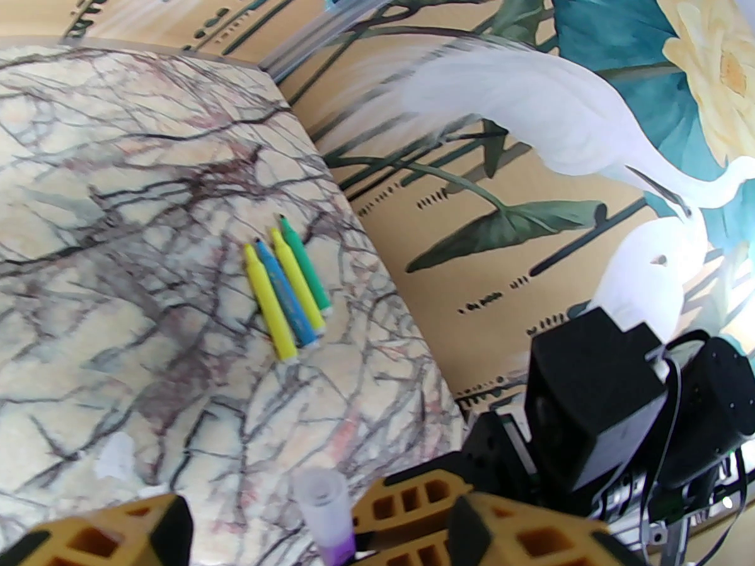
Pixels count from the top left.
After a quarter turn to the left, which edge would the yellow pen seen at (256, 274) be closer to, the top or bottom?
(A) bottom
(B) top
-> (A)
If the yellow pen seen at (256, 274) is the target, which direction of camera turn would correct the aim, right or left?
(A) right
(B) left
-> (B)
